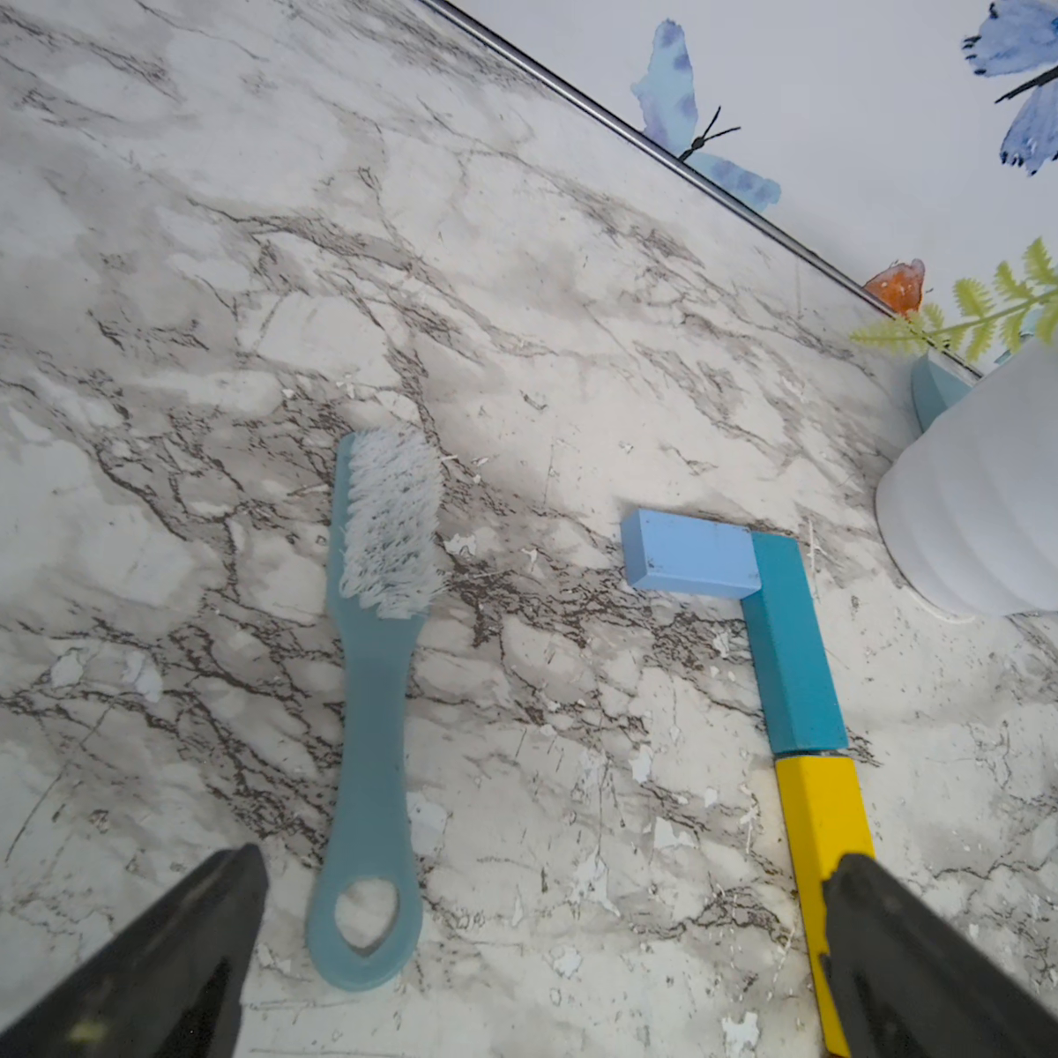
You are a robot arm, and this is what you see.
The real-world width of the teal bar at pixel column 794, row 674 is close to 32 millimeters.
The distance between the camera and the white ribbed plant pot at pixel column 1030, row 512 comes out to 262 millimeters.
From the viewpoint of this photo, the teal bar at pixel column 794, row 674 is 250 millimeters away.
